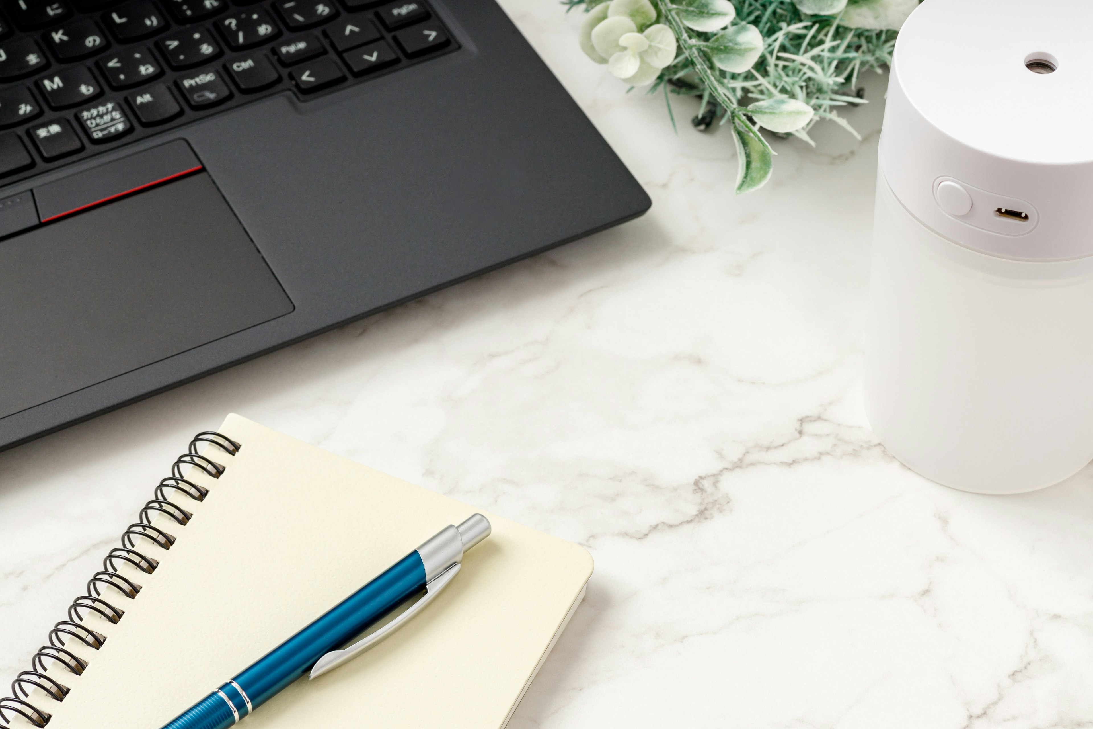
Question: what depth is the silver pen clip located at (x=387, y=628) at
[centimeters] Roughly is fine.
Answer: 34 centimeters

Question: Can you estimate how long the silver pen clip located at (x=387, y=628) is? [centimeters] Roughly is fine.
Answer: 4 centimeters

